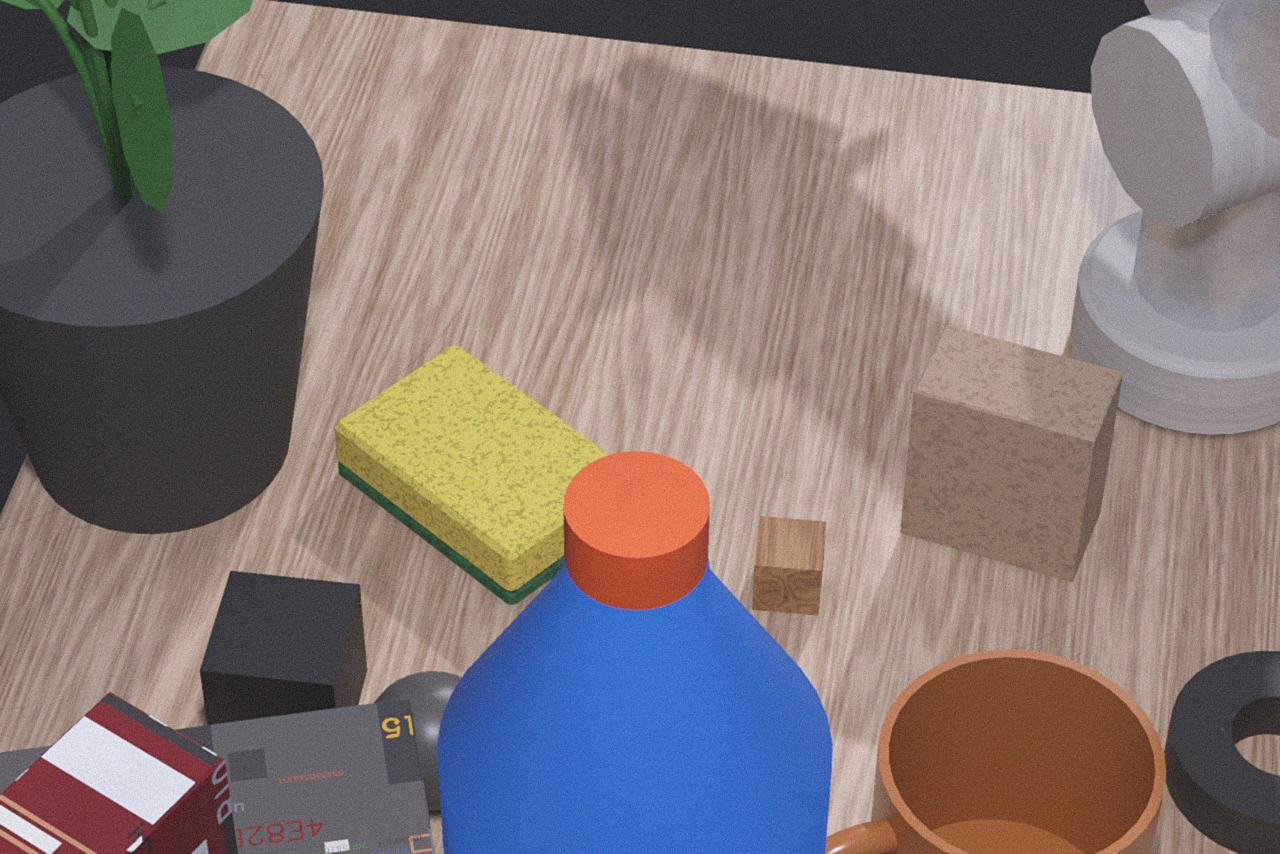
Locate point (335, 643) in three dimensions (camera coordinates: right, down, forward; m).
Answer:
(-0.094, 0.067, 0.966)

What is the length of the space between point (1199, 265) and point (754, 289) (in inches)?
6.69

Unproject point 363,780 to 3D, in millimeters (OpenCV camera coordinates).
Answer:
(-77, 99, 876)

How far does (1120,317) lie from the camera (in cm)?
108.2

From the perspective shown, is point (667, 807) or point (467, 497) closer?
point (667, 807)

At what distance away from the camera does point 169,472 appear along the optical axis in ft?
3.369

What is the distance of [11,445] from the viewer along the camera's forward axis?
2392mm

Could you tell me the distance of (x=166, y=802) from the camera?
0.757 metres

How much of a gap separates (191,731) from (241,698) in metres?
0.077

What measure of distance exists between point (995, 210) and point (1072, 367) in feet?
0.555

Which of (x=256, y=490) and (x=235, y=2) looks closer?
(x=235, y=2)

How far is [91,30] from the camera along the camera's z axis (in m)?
0.951

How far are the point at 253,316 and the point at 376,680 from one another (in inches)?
4.91

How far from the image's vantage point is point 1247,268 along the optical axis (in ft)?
3.468

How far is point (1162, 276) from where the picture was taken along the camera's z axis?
107.2 cm

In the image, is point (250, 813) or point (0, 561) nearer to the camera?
point (250, 813)

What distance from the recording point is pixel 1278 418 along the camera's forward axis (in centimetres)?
108.9
